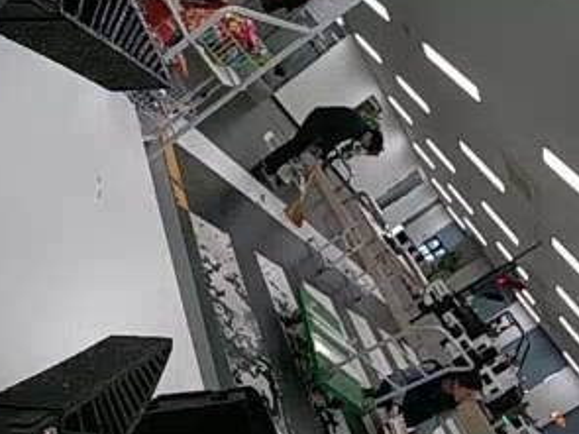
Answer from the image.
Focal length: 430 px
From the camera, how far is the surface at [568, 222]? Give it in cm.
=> In camera coordinates, the surface at [568, 222] has a depth of 509.3cm.
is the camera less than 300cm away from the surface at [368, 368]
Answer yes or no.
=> No
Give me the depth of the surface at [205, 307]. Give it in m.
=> Looking through the camera, the surface at [205, 307] is about 2.266m away.
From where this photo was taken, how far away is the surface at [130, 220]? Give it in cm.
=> The distance from the camera to the surface at [130, 220] is 74.6cm.
